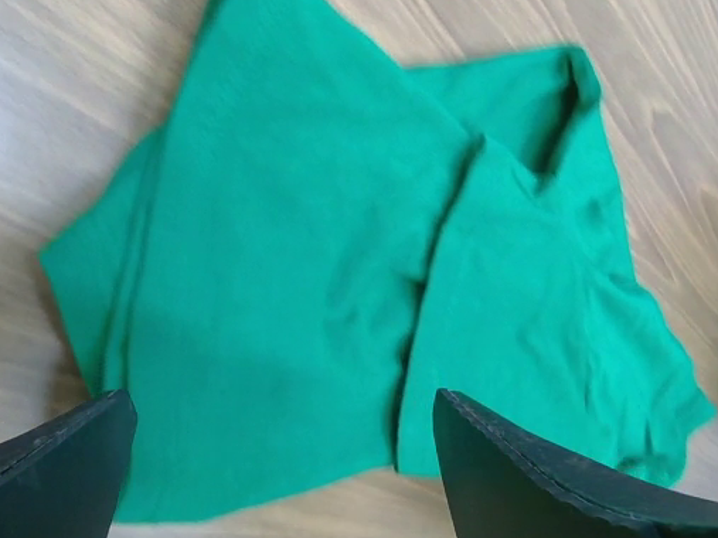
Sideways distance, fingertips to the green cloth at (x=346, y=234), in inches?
right by 1.0 in
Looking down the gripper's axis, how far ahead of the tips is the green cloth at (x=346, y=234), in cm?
10.4 cm
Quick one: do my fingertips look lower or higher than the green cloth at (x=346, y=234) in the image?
lower
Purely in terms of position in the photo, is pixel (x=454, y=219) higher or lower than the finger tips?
higher
